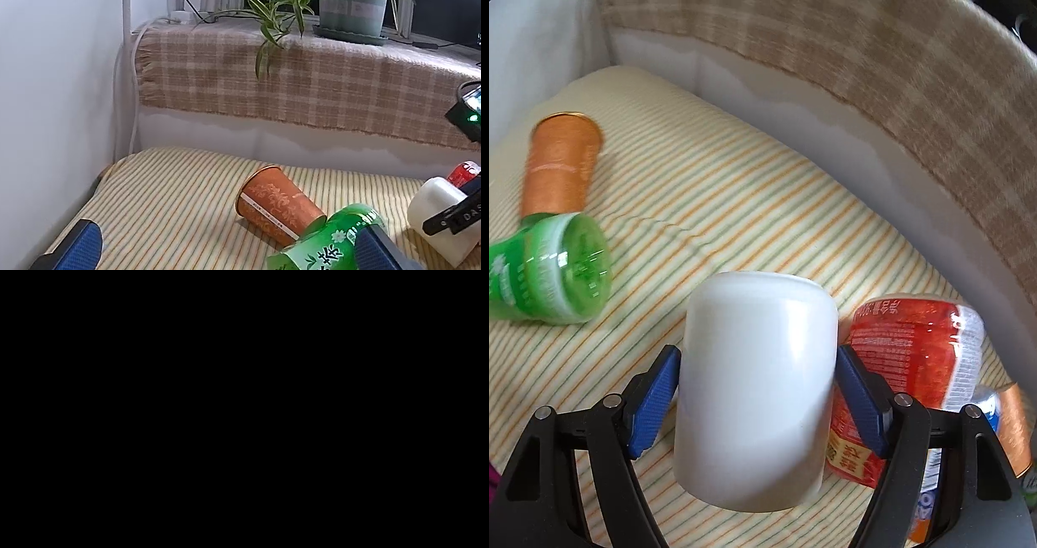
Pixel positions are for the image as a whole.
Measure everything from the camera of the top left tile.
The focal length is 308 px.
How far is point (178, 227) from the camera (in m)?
0.339
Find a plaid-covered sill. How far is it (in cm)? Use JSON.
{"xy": [324, 82], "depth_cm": 43.6}
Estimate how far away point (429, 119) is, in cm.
41.1
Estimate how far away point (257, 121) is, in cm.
49.2
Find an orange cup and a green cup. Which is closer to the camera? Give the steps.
Orange cup: at (277, 204), depth ~ 30.2 cm
Green cup: at (316, 264), depth ~ 22.4 cm
Compare the depths: 22.4 < 30.2
Closer to the camera: green cup
